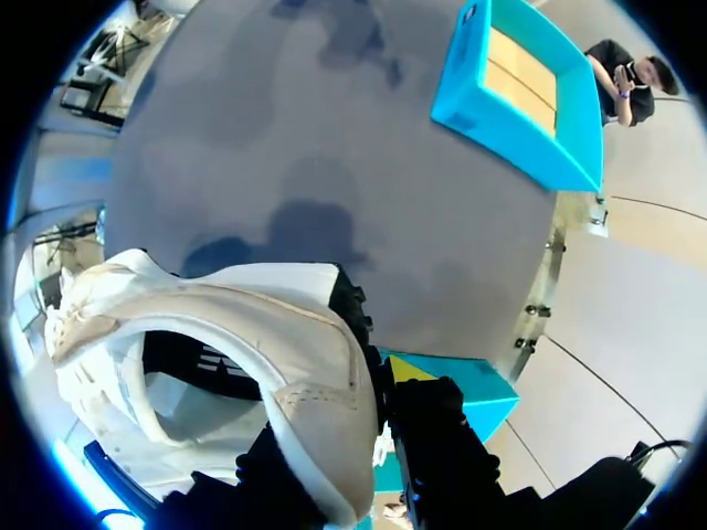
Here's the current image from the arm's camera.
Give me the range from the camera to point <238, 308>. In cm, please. 7.8 centimeters
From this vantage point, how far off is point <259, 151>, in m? 0.288 meters
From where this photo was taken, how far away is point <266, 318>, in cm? 7.9 centimeters
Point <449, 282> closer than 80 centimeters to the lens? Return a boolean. true
